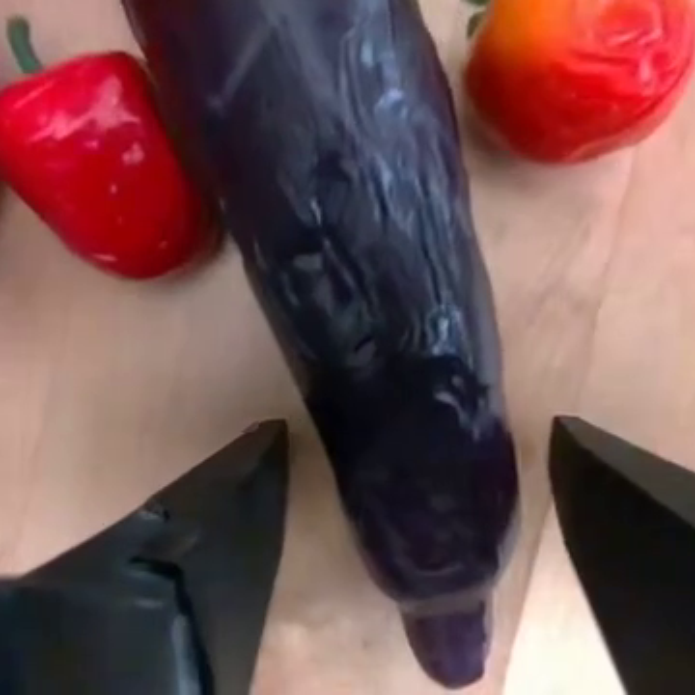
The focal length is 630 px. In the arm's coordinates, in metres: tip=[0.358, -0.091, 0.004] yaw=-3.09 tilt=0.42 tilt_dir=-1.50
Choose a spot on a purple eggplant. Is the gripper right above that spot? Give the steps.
Purple eggplant: pixel (360, 271)
Where the gripper would land: (411, 454)
Gap right in the picture ≈ -0.009 m
Gap up in the picture ≈ 0.026 m
Picture right, in the arm's axes = (cos(yaw), sin(yaw)) = (cos(-3.09), sin(-3.09)) = (-0.999, -0.052)
Picture up, in the arm's axes = (-sin(yaw), cos(yaw)) = (0.052, -0.999)
Move = gap right * picture right + gap up * picture up = -0.009 * (-0.999, -0.052) + 0.026 * (0.052, -0.999) = (0.010, -0.026) m
Goal = tip + move = (0.358, -0.091) + (0.010, -0.026) = (0.368, -0.117) m
Length of the move = sqrt(0.010^2 + (-0.026)^2) = 0.028 m
Lined up (within 0.02 m)? 0.028 >= 0.02, so no
